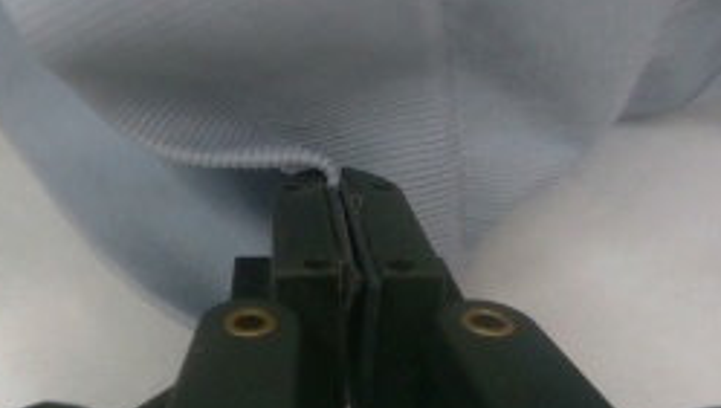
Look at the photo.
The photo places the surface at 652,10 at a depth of 0.095 metres.
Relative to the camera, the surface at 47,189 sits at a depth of 0.148 metres.
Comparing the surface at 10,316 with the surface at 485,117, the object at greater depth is the surface at 10,316.
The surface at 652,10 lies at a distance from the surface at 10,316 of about 0.135 metres.
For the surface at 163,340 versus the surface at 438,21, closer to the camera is the surface at 438,21.
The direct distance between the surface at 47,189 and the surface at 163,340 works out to 0.053 metres.
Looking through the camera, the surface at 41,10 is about 0.067 metres away.
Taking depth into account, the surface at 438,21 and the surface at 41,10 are 0.048 metres apart.
